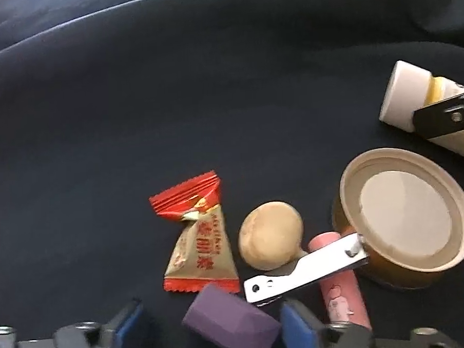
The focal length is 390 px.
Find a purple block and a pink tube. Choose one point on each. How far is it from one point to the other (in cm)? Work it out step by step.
Purple block: pixel (232, 331), depth ≈ 15.0 cm
Pink tube: pixel (342, 291), depth ≈ 15.7 cm
Offset in the image plane ≈ 4.9 cm
Depth offset = 15.7 - 15.0 = 0.7 cm
Straight-line distance = sqrt(offset in the image plane^2 + depth offset^2) = sqrt(4.9^2 + 0.7^2) = 4.9 cm
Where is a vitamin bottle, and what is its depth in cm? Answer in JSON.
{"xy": [406, 96], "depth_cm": 21.0}
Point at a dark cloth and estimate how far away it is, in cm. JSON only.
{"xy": [116, 104], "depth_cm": 23.6}
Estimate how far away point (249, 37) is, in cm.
25.7
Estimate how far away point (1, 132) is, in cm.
22.1
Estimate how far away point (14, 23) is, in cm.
28.1
